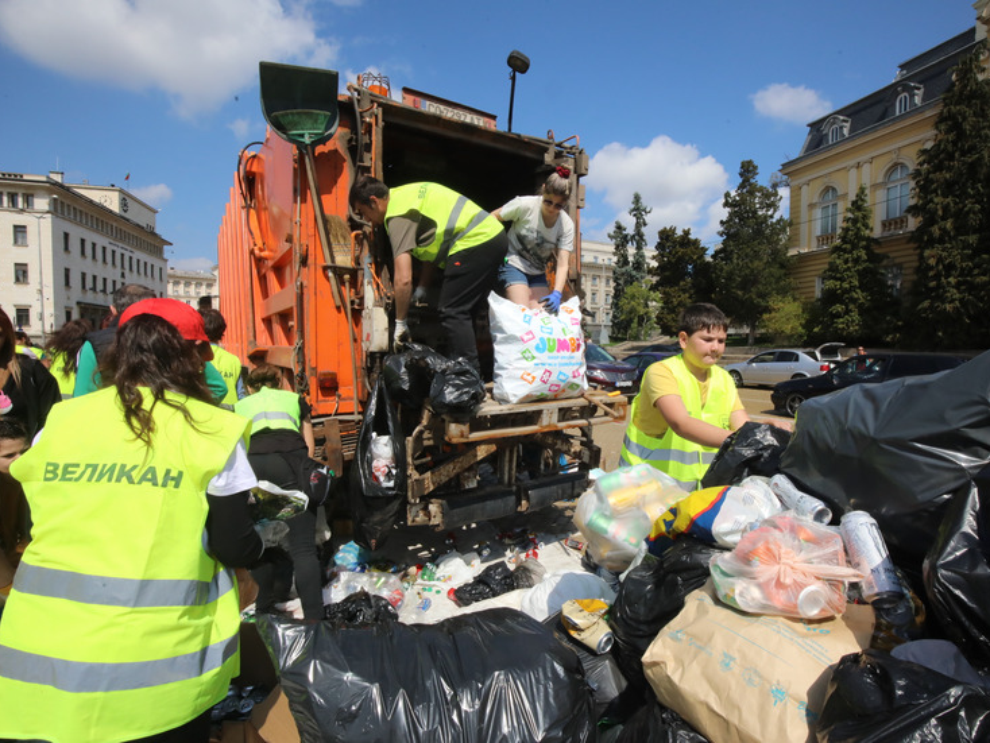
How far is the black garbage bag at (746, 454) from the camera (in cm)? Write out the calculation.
Edges: (701, 486), (791, 433)
True size ≈ 39.6 cm
Size in pixels = √((791 - 701)² + (486 - 433)²) = 104 px
Focal length ≈ 590 px
Distance = focal length · true size / size in pixels = 590 · 39.6 / 104 = 224.7 cm
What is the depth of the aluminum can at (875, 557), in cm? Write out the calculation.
Edges: (854, 510), (884, 599)
True size ≈ 24.2 cm
Size in pixels = √((884 - 854)² + (599 - 510)²) = 94 px
Distance = focal length · true size / size in pixels = 590 · 24.2 / 94 = 151.9 cm
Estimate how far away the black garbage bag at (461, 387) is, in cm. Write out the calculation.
Edges: (457, 358), (457, 415)
True size ≈ 29.7 cm
Size in pixels = 415 - 358 = 57 px
Distance = focal length · true size / size in pixels = 590 · 29.7 / 57 = 307.4 cm
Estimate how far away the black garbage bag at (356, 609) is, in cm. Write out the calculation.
Edges: (324, 613), (396, 610)
True size ≈ 32.8 cm
Size in pixels = √((396 - 324)² + (613 - 610)²) = 72 px
Distance = focal length · true size / size in pixels = 590 · 32.8 / 72 = 268.8 cm
